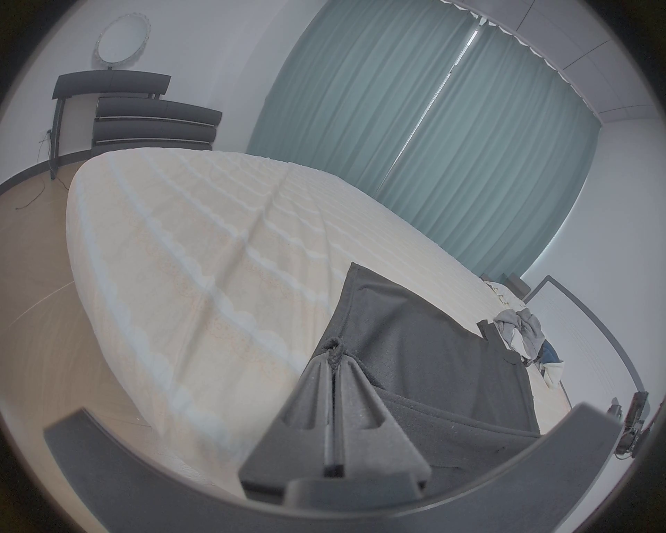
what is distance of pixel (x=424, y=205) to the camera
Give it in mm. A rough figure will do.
1469 millimetres
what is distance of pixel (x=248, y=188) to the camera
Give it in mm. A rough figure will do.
346 millimetres
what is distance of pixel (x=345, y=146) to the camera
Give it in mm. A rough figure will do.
1543 millimetres
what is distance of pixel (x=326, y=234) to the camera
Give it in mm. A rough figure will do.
344 millimetres
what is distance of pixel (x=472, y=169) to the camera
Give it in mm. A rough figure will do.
1195 millimetres
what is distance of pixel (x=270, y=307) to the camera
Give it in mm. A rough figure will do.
163 millimetres
